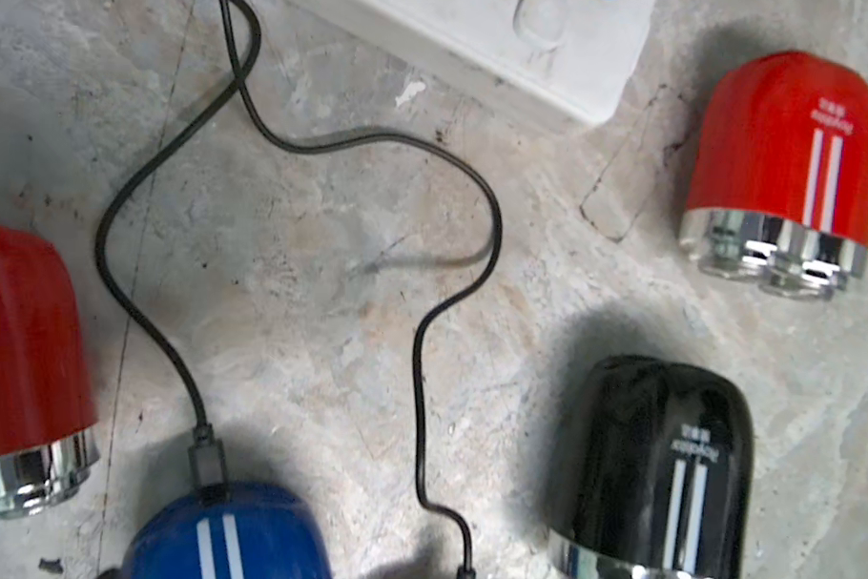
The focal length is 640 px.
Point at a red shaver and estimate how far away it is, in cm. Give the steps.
Pixel: (791, 134)
Endpoints: (764, 289), (811, 54)
Apparent size = √((811 − 764)² + (289 − 54)²) = 240 px
Real size ≈ 7.0 cm
Distance = focal length × real size ÷ apparent size = 640 × 7.0 ÷ 240 = 18.7 cm
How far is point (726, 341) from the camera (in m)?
0.221
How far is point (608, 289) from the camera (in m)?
0.214
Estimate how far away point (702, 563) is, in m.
0.179
